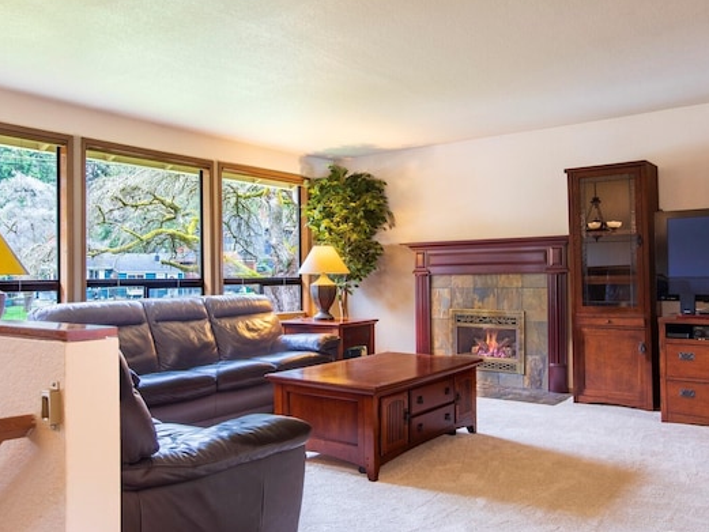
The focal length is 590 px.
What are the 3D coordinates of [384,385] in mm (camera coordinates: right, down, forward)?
(161, 646, 3196)

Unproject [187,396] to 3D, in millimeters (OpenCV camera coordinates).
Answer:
(-1063, 830, 3745)

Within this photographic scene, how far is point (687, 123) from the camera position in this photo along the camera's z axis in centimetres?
499

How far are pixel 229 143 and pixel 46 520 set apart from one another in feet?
15.9

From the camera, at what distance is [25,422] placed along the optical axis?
152 cm

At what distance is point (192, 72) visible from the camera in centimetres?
394

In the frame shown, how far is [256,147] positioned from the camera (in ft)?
20.5

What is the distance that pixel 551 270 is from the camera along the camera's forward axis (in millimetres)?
5422

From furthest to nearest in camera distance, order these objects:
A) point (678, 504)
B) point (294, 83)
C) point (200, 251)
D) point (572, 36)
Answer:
1. point (200, 251)
2. point (294, 83)
3. point (572, 36)
4. point (678, 504)

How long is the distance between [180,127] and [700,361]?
15.1ft

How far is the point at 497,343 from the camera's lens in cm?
582

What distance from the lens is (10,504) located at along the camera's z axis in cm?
161

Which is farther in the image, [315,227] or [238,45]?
[315,227]

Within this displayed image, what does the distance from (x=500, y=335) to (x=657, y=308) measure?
1.42 m

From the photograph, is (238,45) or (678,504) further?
(238,45)

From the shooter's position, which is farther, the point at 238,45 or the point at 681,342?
the point at 681,342

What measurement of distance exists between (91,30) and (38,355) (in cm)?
234

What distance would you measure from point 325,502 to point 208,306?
238 centimetres

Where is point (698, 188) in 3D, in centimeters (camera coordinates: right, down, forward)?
(283, -64, 493)

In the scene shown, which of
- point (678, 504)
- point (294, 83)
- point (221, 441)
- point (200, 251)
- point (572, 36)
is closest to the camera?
point (221, 441)

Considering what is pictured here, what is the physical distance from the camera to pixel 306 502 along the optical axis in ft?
9.27

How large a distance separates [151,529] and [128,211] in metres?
3.86

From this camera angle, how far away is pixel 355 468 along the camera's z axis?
130 inches
